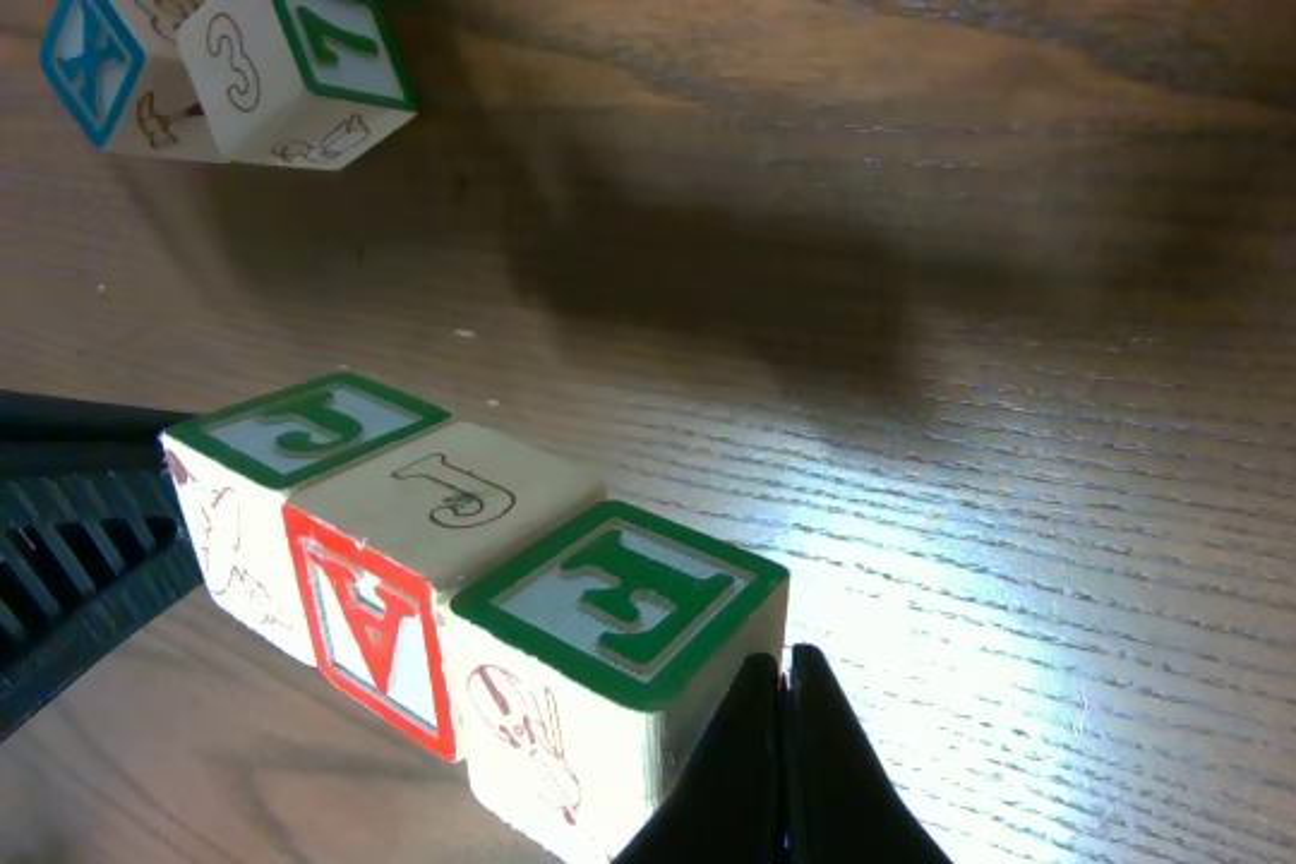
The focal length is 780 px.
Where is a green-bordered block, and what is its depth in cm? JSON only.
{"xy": [265, 447], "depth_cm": 11.0}
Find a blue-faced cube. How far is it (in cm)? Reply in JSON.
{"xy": [109, 58], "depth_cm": 17.2}
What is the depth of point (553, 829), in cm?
8.8
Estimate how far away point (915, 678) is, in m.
0.158
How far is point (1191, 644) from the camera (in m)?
0.136
